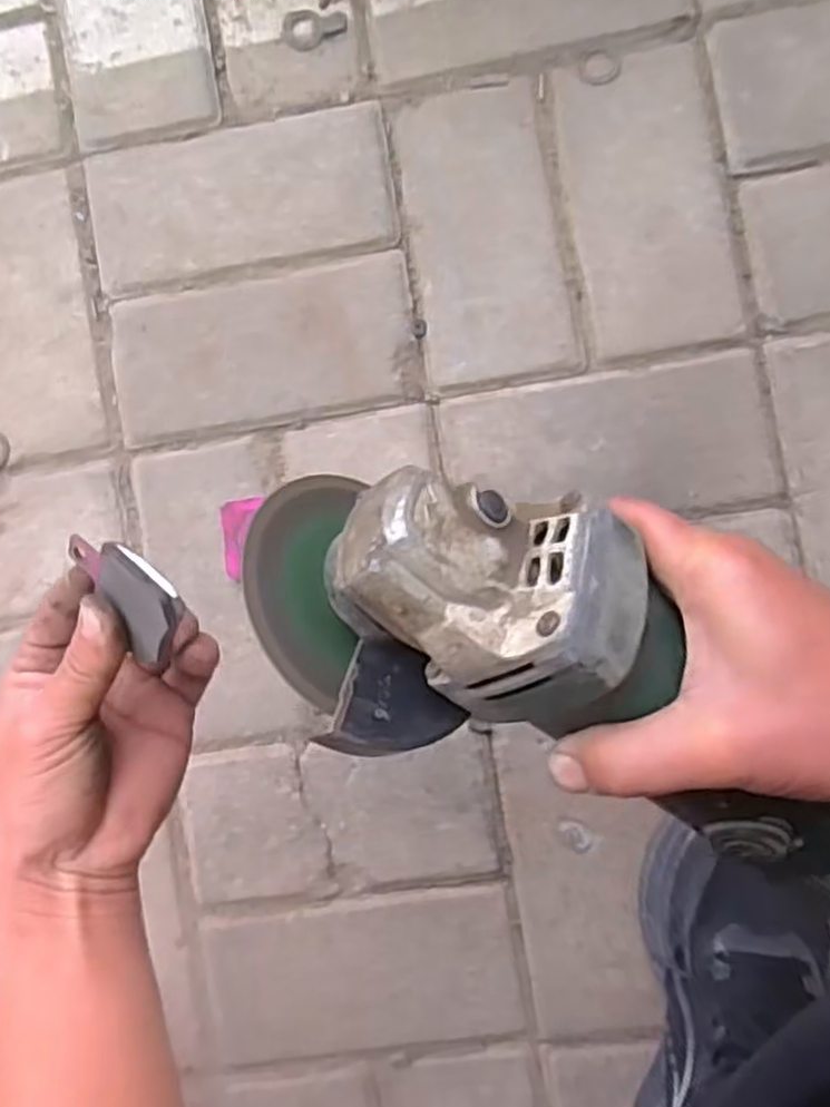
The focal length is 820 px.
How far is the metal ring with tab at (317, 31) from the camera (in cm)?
53.2
